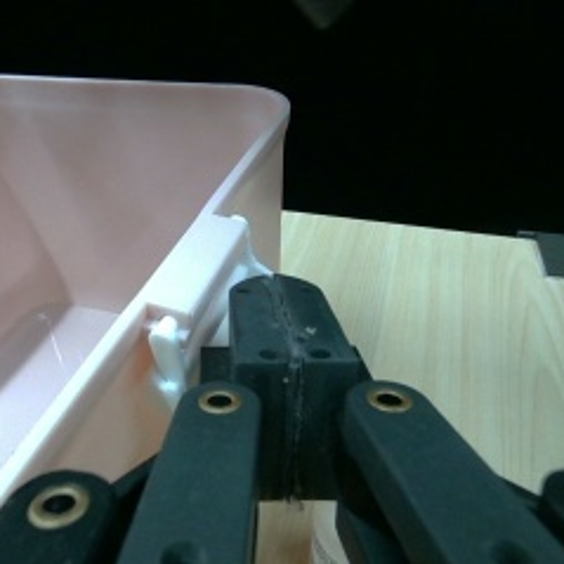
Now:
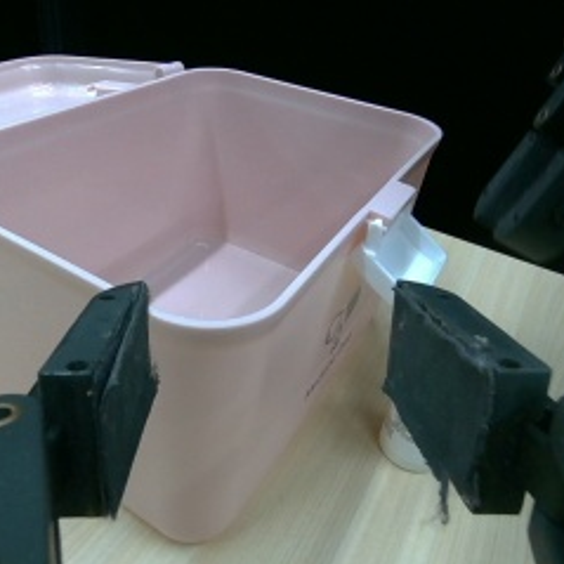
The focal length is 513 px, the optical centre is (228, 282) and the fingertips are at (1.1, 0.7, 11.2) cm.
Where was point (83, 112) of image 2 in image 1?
out of view
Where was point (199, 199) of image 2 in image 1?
[19, 259]
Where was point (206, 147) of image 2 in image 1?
out of view
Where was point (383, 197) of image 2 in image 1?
[173, 268]
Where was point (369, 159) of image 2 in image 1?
[208, 157]
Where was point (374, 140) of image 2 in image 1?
[208, 130]
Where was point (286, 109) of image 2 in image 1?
[81, 114]
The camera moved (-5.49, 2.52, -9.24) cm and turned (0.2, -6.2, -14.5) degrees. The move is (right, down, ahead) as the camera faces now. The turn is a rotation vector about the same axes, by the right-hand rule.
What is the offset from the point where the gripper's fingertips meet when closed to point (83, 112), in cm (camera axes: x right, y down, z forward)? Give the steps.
Same point in image 1: out of view, so can't triangulate
Depth by eye ~ 25.6 cm
Right of the camera = (x - centre x) * depth / focal length = (83 - 228) * 25.6 / 513 = -7.2 cm
Down from the camera = (y - centre y) * depth / focal length = (112 - 282) * 25.6 / 513 = -8.5 cm
Offset = (right, down, depth) - fingertips = (-7.2, -8.5, 25.6) - (1.1, 0.7, 11.2) = (-8.3, -9.2, 14.4) cm
Between the fingers? no
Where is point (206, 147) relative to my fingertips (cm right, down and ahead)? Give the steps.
Same point in image 1: out of view, so can't triangulate
Depth by eye ~ 34.7 cm
Right of the camera = (x - centre x) * depth / focal length = (206 - 228) * 34.7 / 513 = -1.5 cm
Down from the camera = (y - centre y) * depth / focal length = (147 - 282) * 34.7 / 513 = -9.1 cm
Offset = (right, down, depth) - fingertips = (-1.5, -9.1, 34.7) - (1.1, 0.7, 11.2) = (-2.6, -9.8, 23.5) cm
Between the fingers? no
